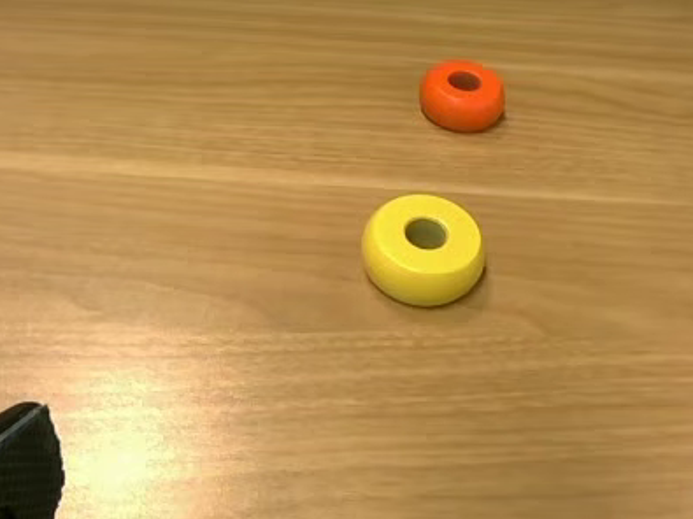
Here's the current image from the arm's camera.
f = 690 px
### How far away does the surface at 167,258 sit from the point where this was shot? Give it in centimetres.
about 27.1 cm

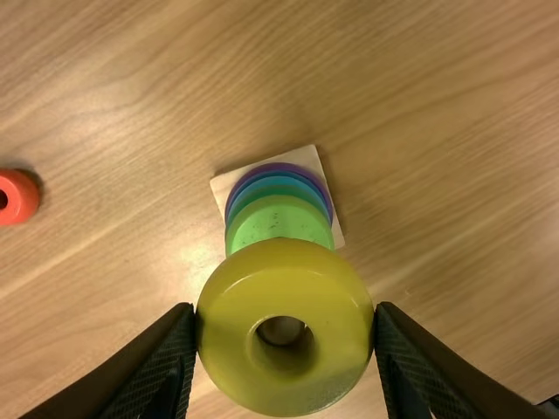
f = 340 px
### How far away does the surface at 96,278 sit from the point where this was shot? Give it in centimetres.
about 28.4 cm

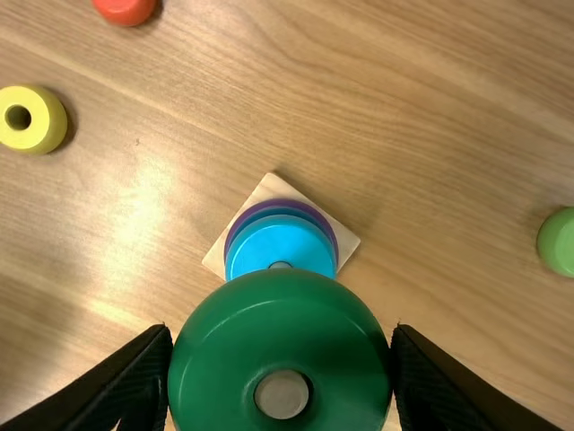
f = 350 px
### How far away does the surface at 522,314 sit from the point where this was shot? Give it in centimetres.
about 27.9 cm

